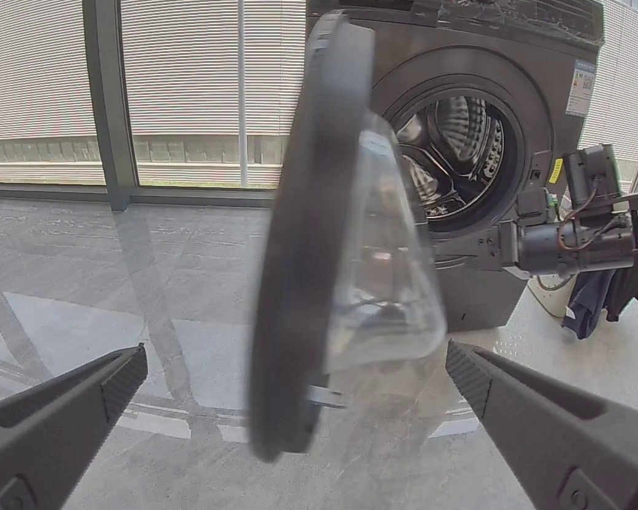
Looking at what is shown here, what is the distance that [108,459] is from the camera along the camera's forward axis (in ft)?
1.67

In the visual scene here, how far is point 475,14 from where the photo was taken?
1.313 ft

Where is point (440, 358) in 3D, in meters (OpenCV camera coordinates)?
(0.307, 0.269, 0.800)

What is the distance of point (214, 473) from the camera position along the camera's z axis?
21.11 inches

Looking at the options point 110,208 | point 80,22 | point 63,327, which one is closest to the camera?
point 63,327

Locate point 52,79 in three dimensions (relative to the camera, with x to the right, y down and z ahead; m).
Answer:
(-1.188, -0.732, 0.989)

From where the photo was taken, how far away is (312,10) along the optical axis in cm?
40.6

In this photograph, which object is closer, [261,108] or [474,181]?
[474,181]

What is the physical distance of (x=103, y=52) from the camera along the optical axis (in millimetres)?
885

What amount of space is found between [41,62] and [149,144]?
2.154 feet

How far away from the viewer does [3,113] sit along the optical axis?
1.04 meters

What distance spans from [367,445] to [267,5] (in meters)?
1.37

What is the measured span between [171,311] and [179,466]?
42.8 centimetres

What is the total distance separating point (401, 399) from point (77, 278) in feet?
3.31

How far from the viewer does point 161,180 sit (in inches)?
53.58

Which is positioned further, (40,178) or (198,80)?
(40,178)

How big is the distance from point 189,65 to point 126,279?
85.5 centimetres

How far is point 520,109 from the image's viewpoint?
1.680ft

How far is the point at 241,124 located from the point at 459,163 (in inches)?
34.41

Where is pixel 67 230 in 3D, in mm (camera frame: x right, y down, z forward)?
(-1036, -59, 1097)

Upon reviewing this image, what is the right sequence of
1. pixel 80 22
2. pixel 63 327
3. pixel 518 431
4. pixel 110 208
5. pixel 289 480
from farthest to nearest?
pixel 110 208 > pixel 80 22 > pixel 63 327 > pixel 289 480 > pixel 518 431

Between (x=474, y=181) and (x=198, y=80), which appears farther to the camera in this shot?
(x=198, y=80)

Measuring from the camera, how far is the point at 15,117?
1068mm
